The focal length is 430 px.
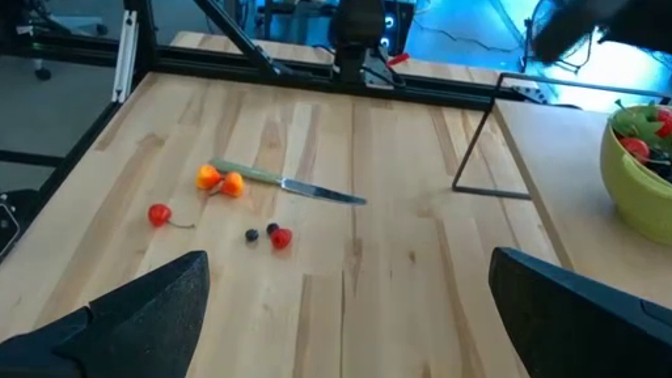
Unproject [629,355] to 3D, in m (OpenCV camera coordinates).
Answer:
(0.048, 0.028, 0.071)

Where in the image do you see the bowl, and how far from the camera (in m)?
(670, 190), 0.295 m

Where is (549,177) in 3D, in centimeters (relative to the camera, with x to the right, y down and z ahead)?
(20.2, -1.1, 41.1)

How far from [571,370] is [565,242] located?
29.8 centimetres

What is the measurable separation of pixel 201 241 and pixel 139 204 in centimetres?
9.9

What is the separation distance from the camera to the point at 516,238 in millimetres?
554

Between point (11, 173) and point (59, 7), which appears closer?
point (11, 173)

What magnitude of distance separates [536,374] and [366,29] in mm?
672

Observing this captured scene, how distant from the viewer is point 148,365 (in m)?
0.074

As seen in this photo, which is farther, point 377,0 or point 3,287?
point 377,0

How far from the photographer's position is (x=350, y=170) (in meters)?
0.615

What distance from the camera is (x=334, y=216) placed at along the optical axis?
54.1 cm

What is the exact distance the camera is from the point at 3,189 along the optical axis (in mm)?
1600

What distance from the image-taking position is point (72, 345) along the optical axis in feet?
0.193

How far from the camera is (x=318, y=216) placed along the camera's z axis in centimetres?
53.8

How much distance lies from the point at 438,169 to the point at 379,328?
294mm

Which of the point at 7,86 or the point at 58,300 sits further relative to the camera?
the point at 7,86

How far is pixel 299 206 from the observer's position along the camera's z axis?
54.7 centimetres
